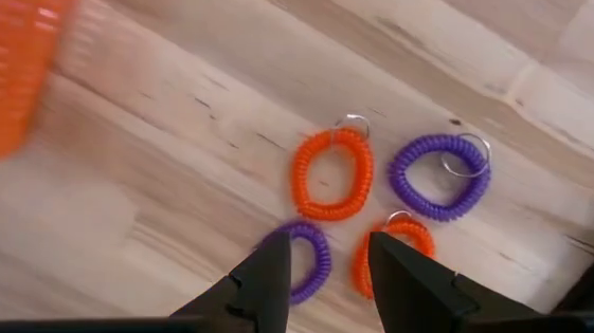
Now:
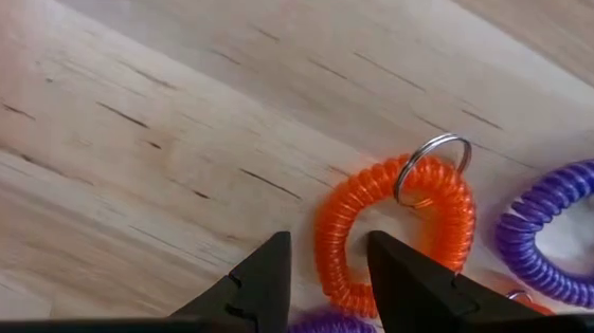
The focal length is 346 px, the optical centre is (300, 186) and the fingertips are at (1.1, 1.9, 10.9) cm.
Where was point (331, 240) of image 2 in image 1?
[298, 175]
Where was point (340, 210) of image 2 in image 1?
[303, 158]
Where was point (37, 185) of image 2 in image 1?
[146, 134]
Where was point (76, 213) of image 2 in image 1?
[164, 152]
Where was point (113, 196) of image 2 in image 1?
[187, 143]
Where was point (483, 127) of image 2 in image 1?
[377, 116]
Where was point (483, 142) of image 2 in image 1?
[377, 123]
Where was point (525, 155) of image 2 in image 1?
[399, 131]
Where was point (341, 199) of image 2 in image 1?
[304, 150]
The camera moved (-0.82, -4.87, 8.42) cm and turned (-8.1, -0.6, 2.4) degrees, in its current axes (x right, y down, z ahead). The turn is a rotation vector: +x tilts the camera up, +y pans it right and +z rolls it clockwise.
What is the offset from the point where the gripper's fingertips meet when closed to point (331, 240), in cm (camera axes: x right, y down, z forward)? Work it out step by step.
Match in image 1: (298, 175)
Lens distortion: small
With the camera's turn undone = (298, 175) rotated by (8.1, 0.6, -2.4) degrees = (300, 126)
Parallax in y = 126 - 240 = -114 px
Pixels from centre = 126 - 186 = -60 px
Depth = (focal length * move down - pixels from centre * move ahead) / parallax = (346 * (-4.87) - (-60) * 8.42) / (-114) = (-1685.02 - (-505.2)) / (-114) = -1179.82 / (-114) = 10.3 cm
Right of the camera = (x - centre x) * depth / focal length = (331 - 300) * 10.3 / 346 = 0.9 cm
Down from the camera = (y - centre y) * depth / focal length = (240 - 186) * 10.3 / 346 = 1.6 cm
Offset = (right, down, depth) - fingertips = (0.9, 1.6, 10.3) - (1.1, 1.9, 10.9) = (-0.2, -0.3, -0.6) cm
Between the fingers? yes
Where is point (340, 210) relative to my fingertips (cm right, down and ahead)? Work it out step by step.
Match in image 1: (303, 158)
Lens distortion: small
With the camera's turn undone = (303, 158) rotated by (8.1, 0.6, -2.4) degrees = (304, 108)
Parallax in y = 108 - 210 = -102 px
Pixels from centre = 108 - 186 = -78 px
Depth = (focal length * move down - pixels from centre * move ahead) / parallax = (346 * (-4.87) - (-78) * 8.42) / (-102) = (-1685.02 - (-656.76)) / (-102) = -1028.26 / (-102) = 10.1 cm
Right of the camera = (x - centre x) * depth / focal length = (340 - 300) * 10.1 / 346 = 1.2 cm
Down from the camera = (y - centre y) * depth / focal length = (210 - 186) * 10.1 / 346 = 0.7 cm
Offset = (right, down, depth) - fingertips = (1.2, 0.7, 10.1) - (1.1, 1.9, 10.9) = (0.1, -1.2, -0.8) cm
Between the fingers? maybe
